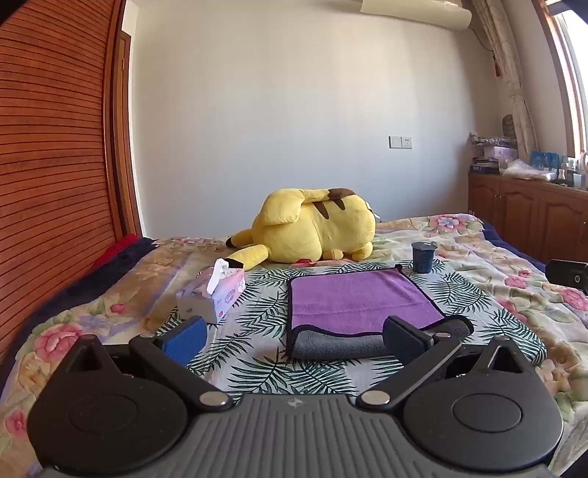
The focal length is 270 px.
What is the depth value of the tissue box located at column 213, row 294? Reply in plain English. Answer: Measured from the camera, the tissue box located at column 213, row 294 is 471 mm away.
Report the depth value at the dark cup located at column 423, row 257. Reply in plain English. Answer: Measured from the camera, the dark cup located at column 423, row 257 is 618 mm away.
Estimate the camera's range to the spot at pixel column 488, row 217. Reply in plain English. Answer: The spot at pixel column 488, row 217 has a depth from the camera of 1535 mm.
I want to know how far the bedspread located at column 496, row 279 is from the yellow plush toy located at column 316, row 228. Reply in plain English. Answer: The straight-line distance between the bedspread located at column 496, row 279 and the yellow plush toy located at column 316, row 228 is 544 mm.
I'd like the distance from the camera to the bedspread located at column 496, row 279. Reply in plain English. Answer: The scene depth at the bedspread located at column 496, row 279 is 589 mm.
Check which of the yellow plush toy located at column 316, row 228 and the spot at pixel column 277, row 318 is farther from the camera. Reply in plain English. Answer: Of the yellow plush toy located at column 316, row 228 and the spot at pixel column 277, row 318, the one sitting further away is the yellow plush toy located at column 316, row 228.
What is the distance between the camera and the spot at pixel column 185, row 59? Reply in plain English. Answer: The camera's distance to the spot at pixel column 185, row 59 comes out to 1444 mm.
